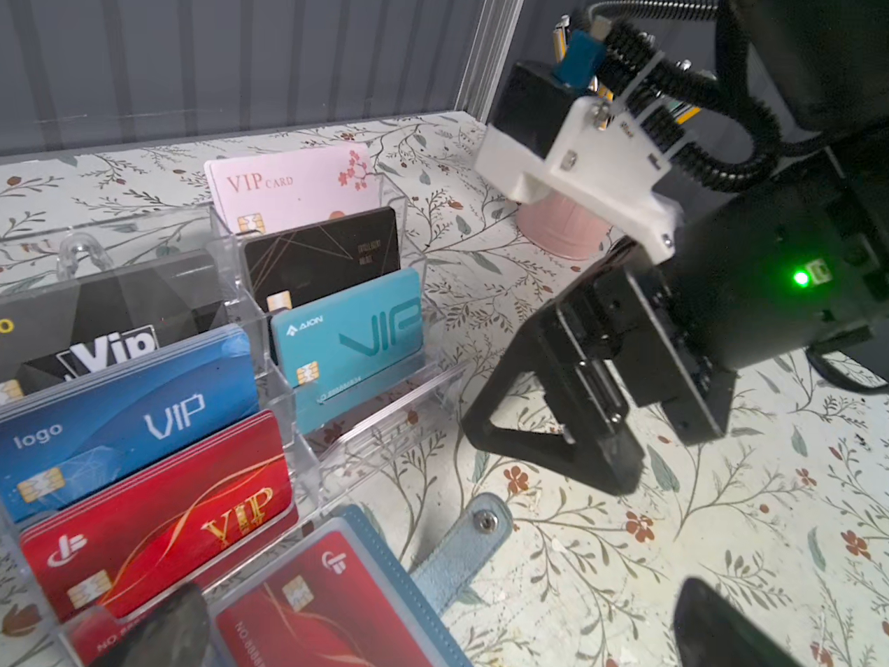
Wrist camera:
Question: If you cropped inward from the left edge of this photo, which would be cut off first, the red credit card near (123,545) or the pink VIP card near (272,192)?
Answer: The red credit card.

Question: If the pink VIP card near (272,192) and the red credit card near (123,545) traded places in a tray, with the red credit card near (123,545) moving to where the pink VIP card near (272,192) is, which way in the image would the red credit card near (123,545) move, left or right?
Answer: Right.

